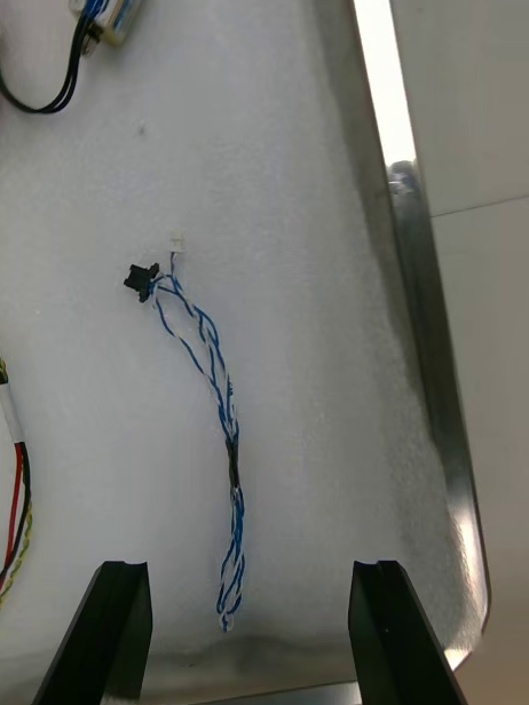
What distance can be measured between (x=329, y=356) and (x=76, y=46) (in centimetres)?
14.4

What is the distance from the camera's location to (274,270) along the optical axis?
0.173 metres

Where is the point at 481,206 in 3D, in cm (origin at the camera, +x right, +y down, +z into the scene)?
(8.3, -5.6, 17.5)

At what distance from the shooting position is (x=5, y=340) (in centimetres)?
17.7

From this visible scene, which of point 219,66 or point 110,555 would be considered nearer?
point 219,66

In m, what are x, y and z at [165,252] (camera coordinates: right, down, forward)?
(-0.038, -0.038, 0.173)

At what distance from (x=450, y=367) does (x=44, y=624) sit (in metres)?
0.196

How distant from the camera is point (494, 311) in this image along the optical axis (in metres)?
0.180

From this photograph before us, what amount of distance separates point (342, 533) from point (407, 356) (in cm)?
7.7

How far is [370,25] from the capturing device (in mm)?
143

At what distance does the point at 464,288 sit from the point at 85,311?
0.489 ft

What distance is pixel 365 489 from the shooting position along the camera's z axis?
18.2cm

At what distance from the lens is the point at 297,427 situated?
17.9 cm

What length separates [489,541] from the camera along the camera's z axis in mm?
191

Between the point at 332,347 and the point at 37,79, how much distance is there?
150mm

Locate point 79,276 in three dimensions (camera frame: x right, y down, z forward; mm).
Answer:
(-72, -30, 174)

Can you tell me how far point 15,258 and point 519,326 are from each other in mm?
200

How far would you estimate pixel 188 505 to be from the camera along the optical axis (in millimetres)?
183

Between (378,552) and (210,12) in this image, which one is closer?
(210,12)

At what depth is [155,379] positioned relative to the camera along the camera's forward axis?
0.178 m
